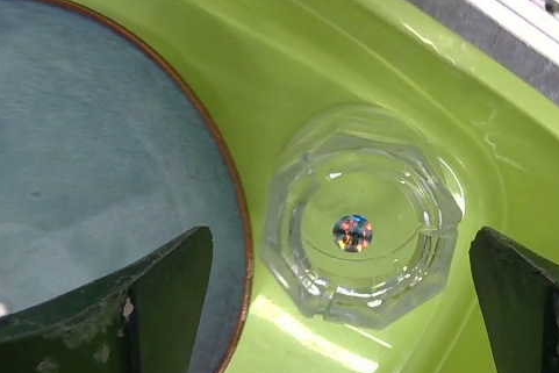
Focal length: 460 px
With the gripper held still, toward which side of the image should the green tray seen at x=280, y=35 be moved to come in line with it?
right

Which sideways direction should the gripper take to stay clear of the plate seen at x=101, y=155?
right

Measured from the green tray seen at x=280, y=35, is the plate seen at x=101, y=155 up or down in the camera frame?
down

